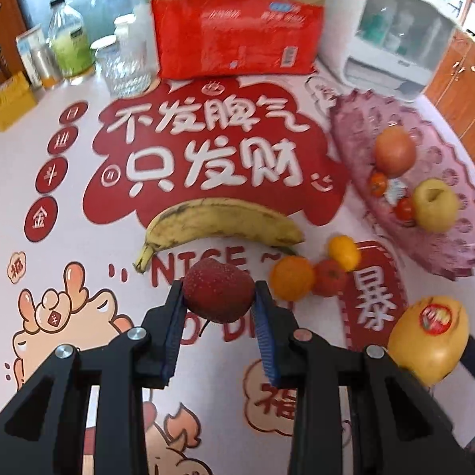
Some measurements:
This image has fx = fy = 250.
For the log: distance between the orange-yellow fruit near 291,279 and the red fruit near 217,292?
4.2 inches
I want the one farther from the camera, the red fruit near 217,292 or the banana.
the banana
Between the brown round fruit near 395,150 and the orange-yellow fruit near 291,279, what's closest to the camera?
the orange-yellow fruit
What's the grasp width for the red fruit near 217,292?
1.3 inches
